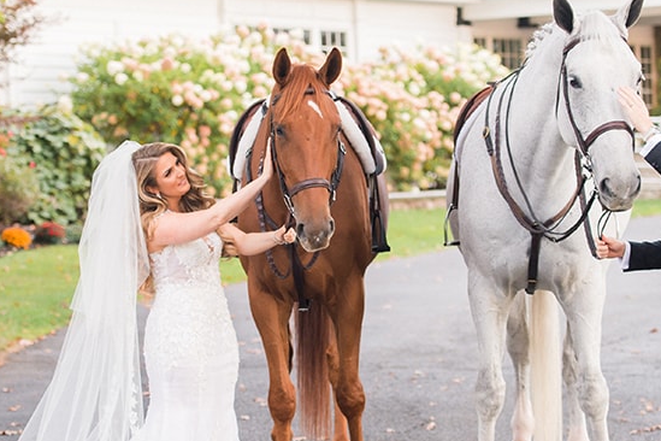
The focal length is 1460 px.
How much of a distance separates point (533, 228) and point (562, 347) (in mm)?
1531

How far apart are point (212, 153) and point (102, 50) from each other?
263 cm

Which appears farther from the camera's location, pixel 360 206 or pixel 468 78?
pixel 468 78

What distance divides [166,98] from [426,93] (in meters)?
6.39

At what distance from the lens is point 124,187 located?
266 inches

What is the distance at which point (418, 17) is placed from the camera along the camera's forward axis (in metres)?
30.5

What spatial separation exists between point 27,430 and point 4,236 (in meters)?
12.7

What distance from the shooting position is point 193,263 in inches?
268

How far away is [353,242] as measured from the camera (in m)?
6.93

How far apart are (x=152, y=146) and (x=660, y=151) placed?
2377mm

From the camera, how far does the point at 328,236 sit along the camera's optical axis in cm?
607

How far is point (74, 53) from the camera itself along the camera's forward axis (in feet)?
78.3

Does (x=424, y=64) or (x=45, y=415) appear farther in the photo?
(x=424, y=64)

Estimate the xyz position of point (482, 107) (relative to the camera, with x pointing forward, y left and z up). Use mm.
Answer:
(7458, -774, 575)

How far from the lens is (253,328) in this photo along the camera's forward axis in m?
13.7

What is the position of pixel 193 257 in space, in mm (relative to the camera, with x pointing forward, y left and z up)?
(6806, 637, -170)

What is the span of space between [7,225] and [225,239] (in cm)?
1380

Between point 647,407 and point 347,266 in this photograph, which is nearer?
point 347,266

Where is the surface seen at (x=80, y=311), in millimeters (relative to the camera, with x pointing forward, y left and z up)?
(6891, 1174, -426)

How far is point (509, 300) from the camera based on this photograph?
6956 mm

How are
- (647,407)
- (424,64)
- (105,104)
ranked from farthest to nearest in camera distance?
(424,64) → (105,104) → (647,407)

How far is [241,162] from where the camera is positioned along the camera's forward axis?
770 centimetres

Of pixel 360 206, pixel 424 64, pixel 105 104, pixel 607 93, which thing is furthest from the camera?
pixel 424 64
